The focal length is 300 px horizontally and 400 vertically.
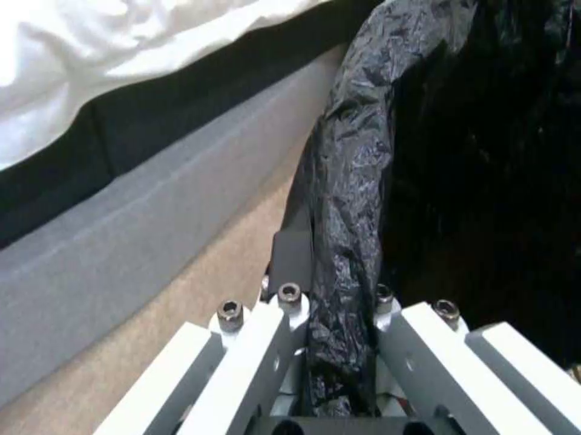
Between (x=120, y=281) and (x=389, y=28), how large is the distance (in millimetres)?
461

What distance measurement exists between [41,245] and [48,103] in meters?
0.153

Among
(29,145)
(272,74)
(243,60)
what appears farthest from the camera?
(272,74)

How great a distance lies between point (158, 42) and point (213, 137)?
193 millimetres

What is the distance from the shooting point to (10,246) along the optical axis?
329mm

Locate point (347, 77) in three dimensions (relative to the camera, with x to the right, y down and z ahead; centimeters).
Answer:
(2.2, -4.4, 12.0)

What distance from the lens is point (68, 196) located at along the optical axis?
0.357 metres

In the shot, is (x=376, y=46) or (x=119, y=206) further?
(x=119, y=206)

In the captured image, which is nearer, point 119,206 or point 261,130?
point 119,206

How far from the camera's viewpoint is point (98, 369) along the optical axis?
0.451m

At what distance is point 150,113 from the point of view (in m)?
0.390

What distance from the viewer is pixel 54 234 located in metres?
0.353

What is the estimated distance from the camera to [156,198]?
43.8 cm

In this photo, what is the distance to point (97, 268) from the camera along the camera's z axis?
1.337 feet

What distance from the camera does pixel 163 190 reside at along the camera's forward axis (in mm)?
443

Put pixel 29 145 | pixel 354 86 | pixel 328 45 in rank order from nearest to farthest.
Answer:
pixel 354 86, pixel 29 145, pixel 328 45

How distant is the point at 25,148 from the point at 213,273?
340 mm

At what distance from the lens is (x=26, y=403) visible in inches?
16.26

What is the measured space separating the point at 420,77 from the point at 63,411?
53.9cm

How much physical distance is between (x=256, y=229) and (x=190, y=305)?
184 millimetres

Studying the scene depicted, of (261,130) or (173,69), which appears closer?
(173,69)

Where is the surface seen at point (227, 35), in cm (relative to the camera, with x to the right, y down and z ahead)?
(-8.4, -17.8, 38.0)

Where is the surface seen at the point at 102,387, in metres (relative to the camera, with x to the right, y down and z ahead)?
(-0.285, 0.189, 0.439)
